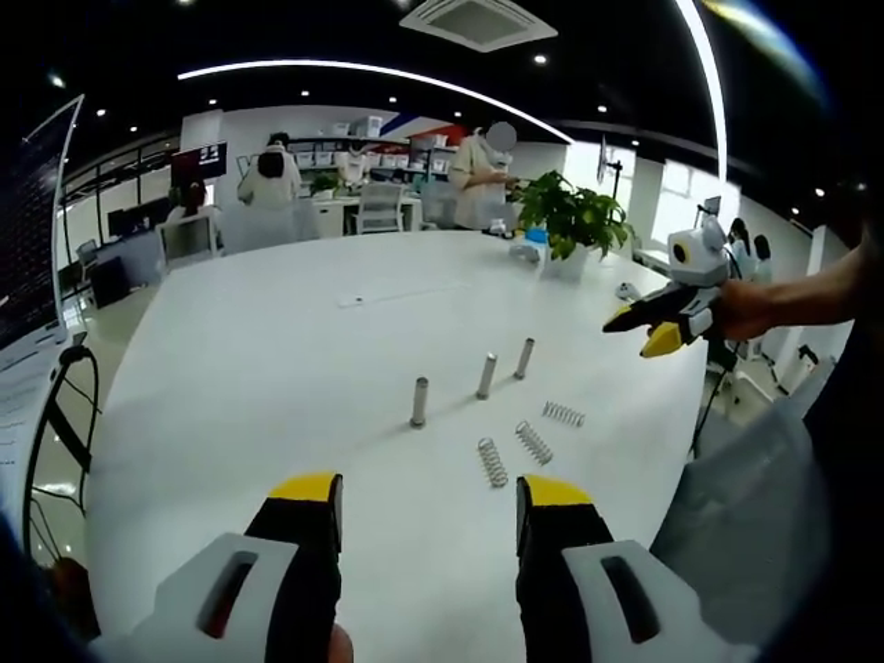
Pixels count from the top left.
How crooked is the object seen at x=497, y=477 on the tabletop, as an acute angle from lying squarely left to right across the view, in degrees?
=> 80
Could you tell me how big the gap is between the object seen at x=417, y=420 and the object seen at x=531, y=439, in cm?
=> 10.0
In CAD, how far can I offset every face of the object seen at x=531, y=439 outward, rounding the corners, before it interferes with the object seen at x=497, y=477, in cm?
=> 3.2
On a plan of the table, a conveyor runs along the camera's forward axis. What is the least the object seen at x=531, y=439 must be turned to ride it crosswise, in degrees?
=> 63
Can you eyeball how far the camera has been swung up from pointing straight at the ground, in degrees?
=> 61
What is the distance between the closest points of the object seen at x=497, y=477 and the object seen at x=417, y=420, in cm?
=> 6.0
